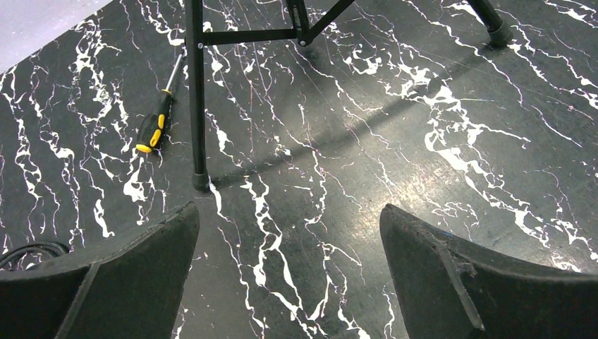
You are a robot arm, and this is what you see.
Input: What is the lateral distance, with direction, from the gripper tips to the tall black tripod in cm? Use a full sentence.
Output: Seen from the wrist camera, the tall black tripod is offset from the fingertips by 1.4 cm to the right.
Input: How far must the end effector move forward until its tips are level with the tall black tripod in cm? Use a full sentence.
Output: The fingertips would come level with the tall black tripod after a forward move of 25.6 cm.
Input: Estimate the distance from the fingertips to the yellow-and-black screwdriver. [cm] Use a full sentence.
Output: The straight-line distance between the gripper tips and the yellow-and-black screwdriver is 28.6 cm.
